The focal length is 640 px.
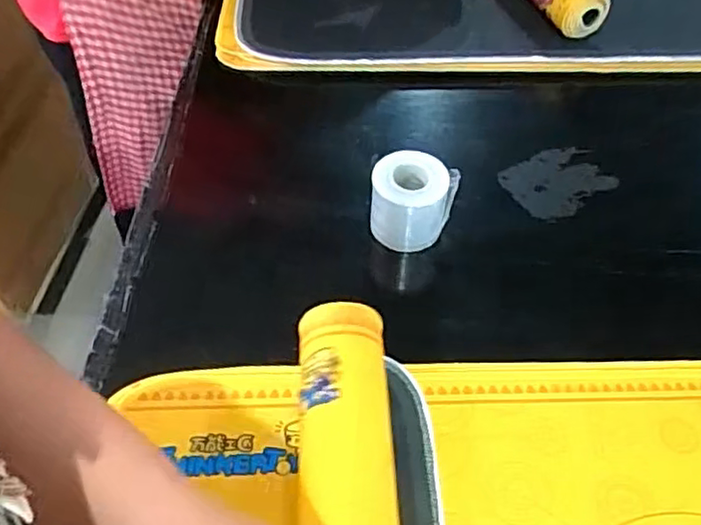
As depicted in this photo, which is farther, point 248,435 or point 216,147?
point 216,147

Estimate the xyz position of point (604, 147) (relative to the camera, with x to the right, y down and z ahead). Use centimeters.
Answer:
(26.7, -12.1, 65.9)

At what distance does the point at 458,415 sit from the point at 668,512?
0.15 metres

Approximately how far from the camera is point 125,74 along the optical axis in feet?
2.82

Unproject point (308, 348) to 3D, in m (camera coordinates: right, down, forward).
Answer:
(-0.029, 0.060, 0.452)

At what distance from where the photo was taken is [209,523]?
0.31 metres

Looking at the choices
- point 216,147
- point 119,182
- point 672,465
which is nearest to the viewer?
point 672,465

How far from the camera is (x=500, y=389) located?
1.592 ft

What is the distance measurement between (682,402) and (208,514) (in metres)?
0.36

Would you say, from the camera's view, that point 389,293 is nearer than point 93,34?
Yes

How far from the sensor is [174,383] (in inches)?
19.22

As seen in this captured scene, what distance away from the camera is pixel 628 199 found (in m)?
0.62

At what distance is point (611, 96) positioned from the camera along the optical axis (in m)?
0.72

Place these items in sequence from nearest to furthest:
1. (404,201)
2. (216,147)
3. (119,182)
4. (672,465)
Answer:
(672,465) < (404,201) < (216,147) < (119,182)

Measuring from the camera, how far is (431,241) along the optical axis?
1.873 ft

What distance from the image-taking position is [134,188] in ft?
3.30

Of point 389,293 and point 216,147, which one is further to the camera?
point 216,147

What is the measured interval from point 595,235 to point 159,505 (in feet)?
1.48

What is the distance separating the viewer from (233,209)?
63.2 centimetres

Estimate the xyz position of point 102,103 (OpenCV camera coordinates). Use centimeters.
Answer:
(-34.1, -22.0, 89.4)

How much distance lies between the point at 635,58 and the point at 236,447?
0.62 meters

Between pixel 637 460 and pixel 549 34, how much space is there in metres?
0.51

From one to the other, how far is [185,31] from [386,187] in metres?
0.45
